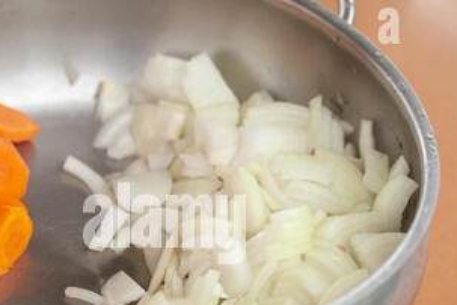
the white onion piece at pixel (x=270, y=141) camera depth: 55 cm
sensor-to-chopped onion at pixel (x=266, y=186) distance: 54 cm
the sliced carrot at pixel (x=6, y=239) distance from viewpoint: 52 cm
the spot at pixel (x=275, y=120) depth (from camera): 56 cm
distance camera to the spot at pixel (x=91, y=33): 59 cm
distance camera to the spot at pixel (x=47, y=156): 57 cm
